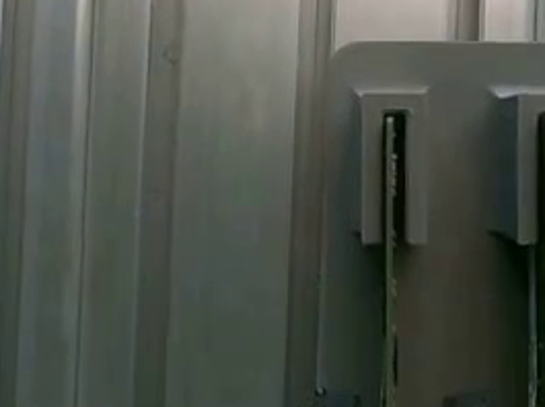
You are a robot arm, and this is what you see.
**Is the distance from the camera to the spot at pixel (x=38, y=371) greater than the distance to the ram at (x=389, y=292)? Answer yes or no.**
Yes

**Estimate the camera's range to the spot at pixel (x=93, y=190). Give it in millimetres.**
~221 millimetres

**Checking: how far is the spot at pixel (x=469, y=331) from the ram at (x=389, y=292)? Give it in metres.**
~0.032 metres

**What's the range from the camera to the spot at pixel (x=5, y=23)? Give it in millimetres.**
~220 millimetres

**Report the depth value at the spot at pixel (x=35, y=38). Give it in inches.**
~8.7 inches

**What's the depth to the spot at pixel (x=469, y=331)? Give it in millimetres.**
~208 millimetres

